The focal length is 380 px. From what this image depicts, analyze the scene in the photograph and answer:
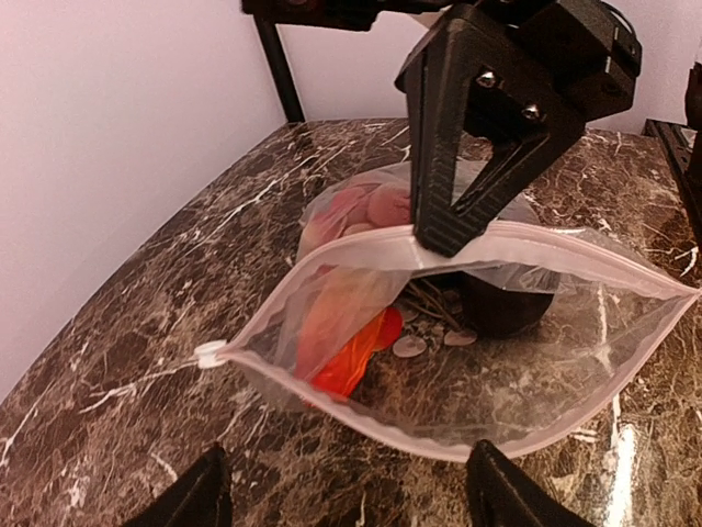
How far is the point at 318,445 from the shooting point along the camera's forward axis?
24.0 centimetres

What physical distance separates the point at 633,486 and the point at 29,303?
0.67m

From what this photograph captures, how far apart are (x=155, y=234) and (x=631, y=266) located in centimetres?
58.4

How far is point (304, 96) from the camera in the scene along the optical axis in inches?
31.35

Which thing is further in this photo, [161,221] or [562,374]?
[161,221]

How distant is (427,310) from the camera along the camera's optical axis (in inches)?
12.03

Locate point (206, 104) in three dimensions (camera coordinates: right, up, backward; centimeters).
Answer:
(-25.0, 29.5, -62.3)

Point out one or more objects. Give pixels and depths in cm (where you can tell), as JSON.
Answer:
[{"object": "white zip slider", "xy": [210, 354]}, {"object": "dark eggplant", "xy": [505, 306], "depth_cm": 22.5}]

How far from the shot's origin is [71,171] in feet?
1.42

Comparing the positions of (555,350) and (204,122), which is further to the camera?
(204,122)

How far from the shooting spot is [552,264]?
0.438 ft

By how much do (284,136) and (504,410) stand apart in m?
0.62

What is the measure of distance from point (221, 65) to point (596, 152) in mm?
659

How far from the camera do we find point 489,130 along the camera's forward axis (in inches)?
5.56

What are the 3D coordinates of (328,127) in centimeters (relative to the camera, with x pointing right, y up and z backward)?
(-2.5, 25.6, -67.3)

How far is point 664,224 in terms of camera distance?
0.29 m

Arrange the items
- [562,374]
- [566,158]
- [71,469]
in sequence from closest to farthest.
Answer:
[562,374] → [71,469] → [566,158]

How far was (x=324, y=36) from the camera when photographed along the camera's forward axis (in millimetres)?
668
